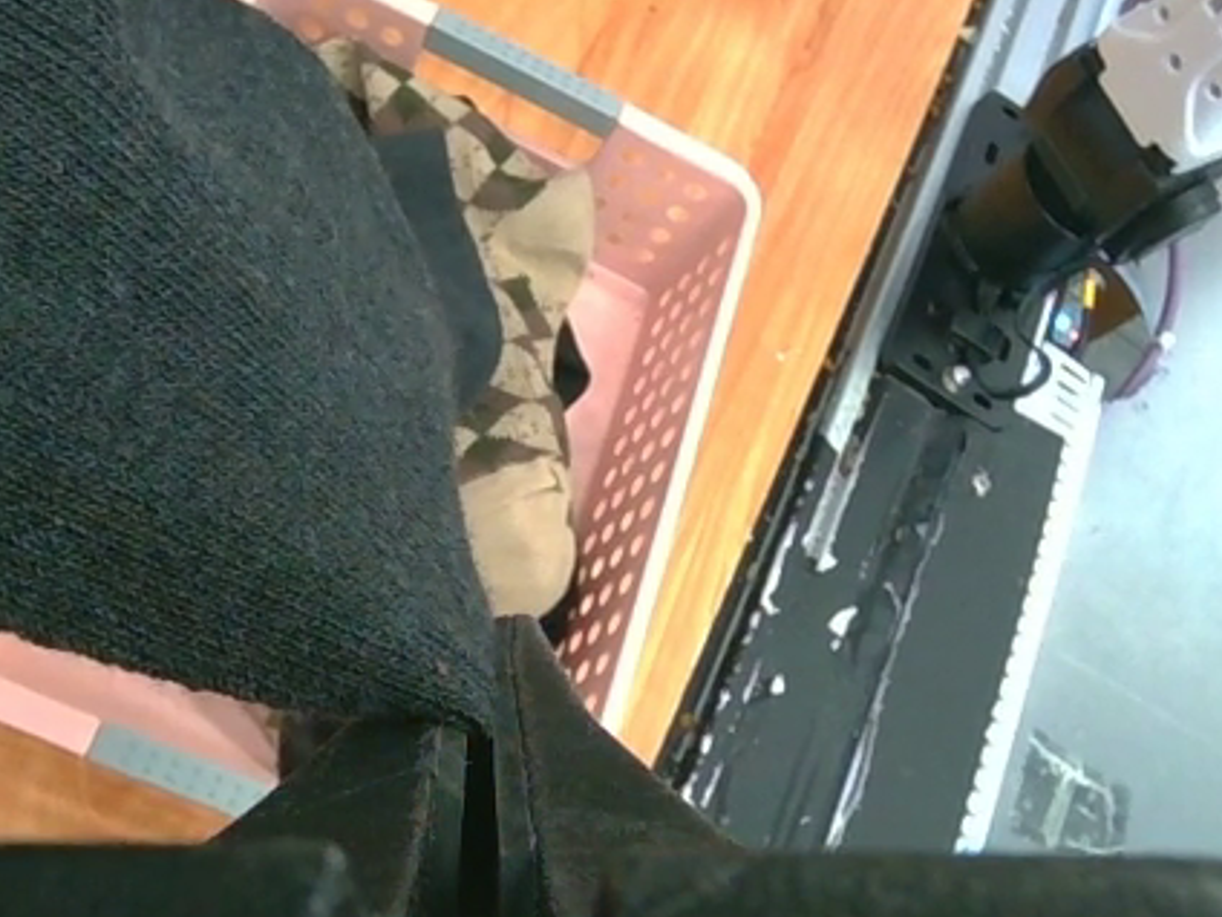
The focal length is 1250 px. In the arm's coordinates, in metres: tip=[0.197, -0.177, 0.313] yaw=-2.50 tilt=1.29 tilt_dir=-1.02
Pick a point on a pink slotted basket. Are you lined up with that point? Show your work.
Pink slotted basket: pixel (1, 687)
Spot straight below the gripper: (233, 865)
Offset right in the image: about -0.074 m
Offset up in the image: about 0.035 m
Image right, in the arm's axes = (cos(yaw), sin(yaw)) = (cos(-2.50), sin(-2.50)) = (-0.801, -0.598)
Image up, in the arm's axes = (-sin(yaw), cos(yaw)) = (0.598, -0.801)
Move = offset right * image right + offset up * image up = -0.074 * (-0.801, -0.598) + 0.035 * (0.598, -0.801) = (0.080, 0.016) m
Target = tip + move = (0.197, -0.177) + (0.080, 0.016) = (0.277, -0.161) m
Distance to move = sqrt(0.080^2 + 0.016^2) = 0.082 m
Lined up (within 0.02 m)? 0.082 >= 0.02, so no
